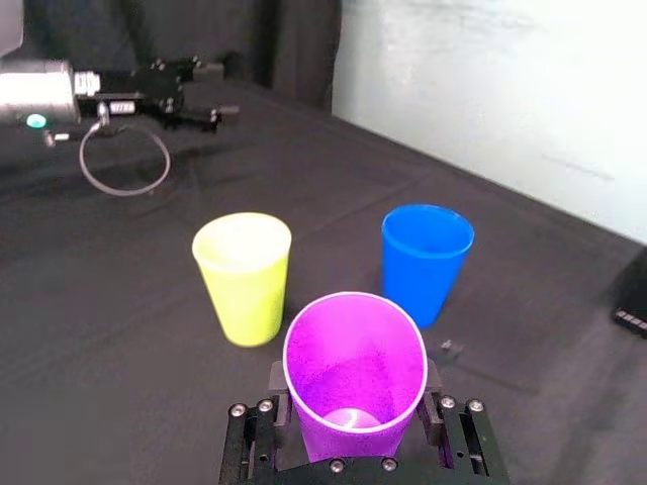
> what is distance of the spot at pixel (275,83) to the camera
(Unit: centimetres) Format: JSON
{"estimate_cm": 96.5}
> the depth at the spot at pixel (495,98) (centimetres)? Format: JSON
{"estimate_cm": 73.9}
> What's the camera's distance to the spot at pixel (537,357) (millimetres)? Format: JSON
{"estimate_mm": 297}
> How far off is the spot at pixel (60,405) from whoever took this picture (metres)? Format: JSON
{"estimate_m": 0.254}
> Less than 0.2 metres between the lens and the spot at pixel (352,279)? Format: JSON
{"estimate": false}
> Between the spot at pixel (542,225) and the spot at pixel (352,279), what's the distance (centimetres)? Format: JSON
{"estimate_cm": 23.5}
